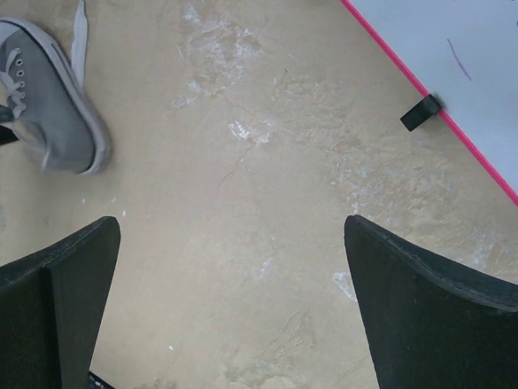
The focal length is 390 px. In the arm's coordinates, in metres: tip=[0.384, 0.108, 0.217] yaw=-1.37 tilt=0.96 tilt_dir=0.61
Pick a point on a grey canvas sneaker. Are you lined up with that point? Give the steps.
Grey canvas sneaker: pixel (59, 125)
Where the gripper would land, going straight down: (349, 191)
Offset right in the image ≈ -0.306 m
Offset up in the image ≈ 0.066 m
Image right, in the arm's axes = (cos(yaw), sin(yaw)) = (cos(-1.37), sin(-1.37)) = (0.199, -0.980)
Image up, in the arm's axes = (-sin(yaw), cos(yaw)) = (0.980, 0.199)
Move = offset right × image right + offset up × image up = -0.306 × (0.199, -0.980) + 0.066 × (0.980, 0.199) = (0.004, 0.313) m
New position = tip + move = (0.384, 0.108) + (0.004, 0.313) = (0.388, 0.421) m
Length of the move = √(0.004² + 0.313²) = 0.313 m
Lined up (within 0.02 m)? 0.313 ≥ 0.02, so no
